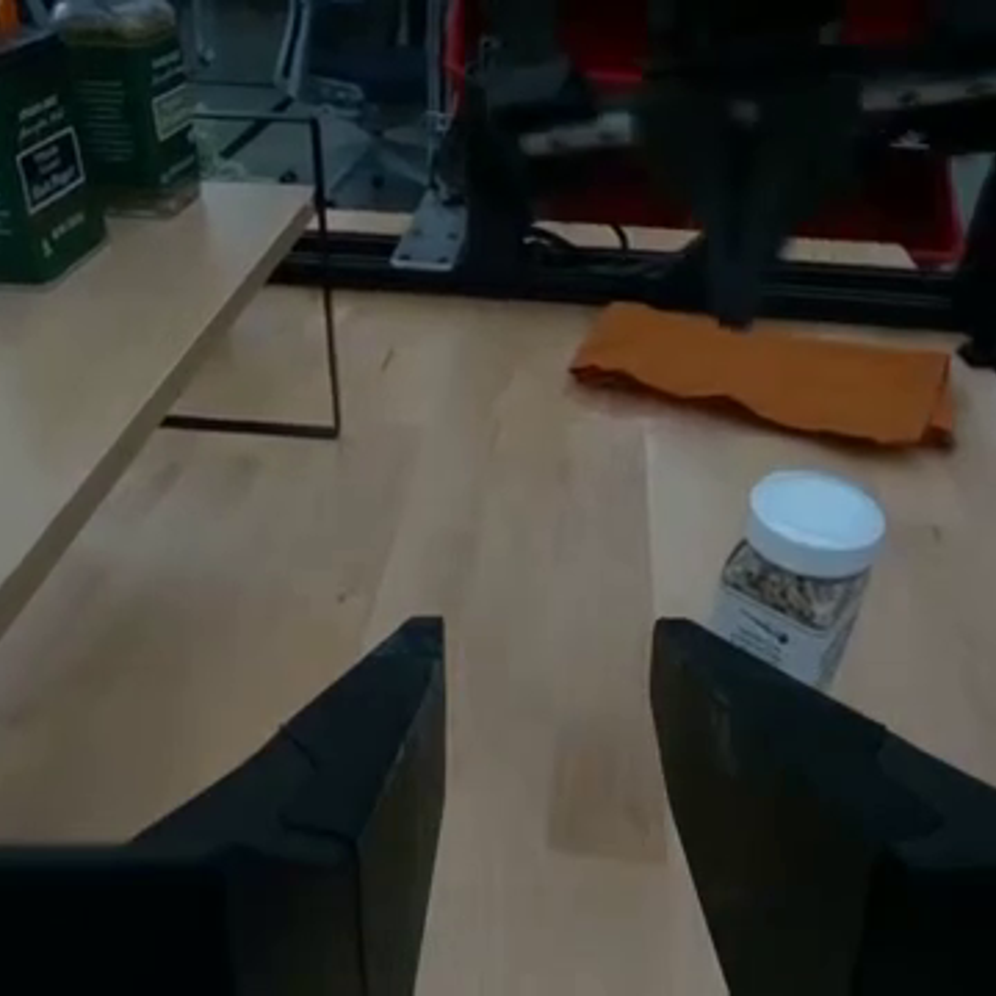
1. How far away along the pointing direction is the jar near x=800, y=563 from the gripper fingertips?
0.175 metres
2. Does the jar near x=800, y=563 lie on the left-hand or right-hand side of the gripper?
right
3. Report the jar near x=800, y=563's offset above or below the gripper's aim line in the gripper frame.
down by 0.063 metres
